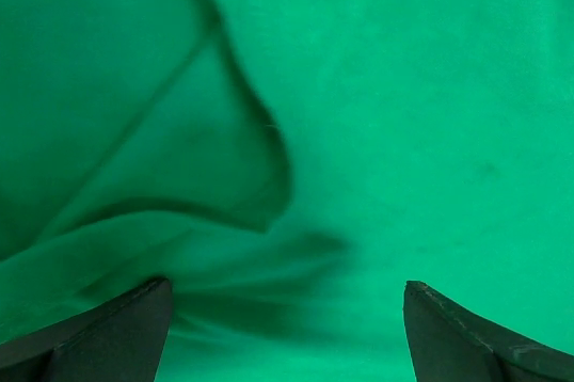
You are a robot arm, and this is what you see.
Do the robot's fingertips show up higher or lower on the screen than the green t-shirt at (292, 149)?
Lower.
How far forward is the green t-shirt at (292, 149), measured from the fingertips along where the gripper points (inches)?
Approximately 1.3 inches.
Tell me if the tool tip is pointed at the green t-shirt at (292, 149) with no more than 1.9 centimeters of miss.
no
